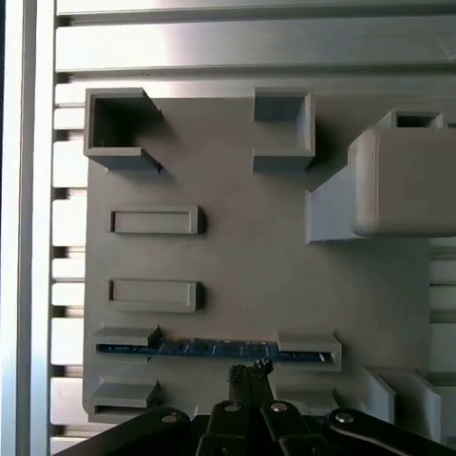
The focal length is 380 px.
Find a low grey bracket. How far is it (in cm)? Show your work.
Location: (174, 296)
Edge pixels: (109, 294), (196, 297)
Span in the image = √((196 - 109)² + (297 - 294)²) = 87 px
True span ≈ 5.4 cm
Distance = focal length · true span / span in the image = 380 · 5.4 / 87 = 23.6 cm
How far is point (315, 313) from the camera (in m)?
0.23
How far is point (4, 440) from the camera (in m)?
0.25
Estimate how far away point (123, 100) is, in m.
0.21
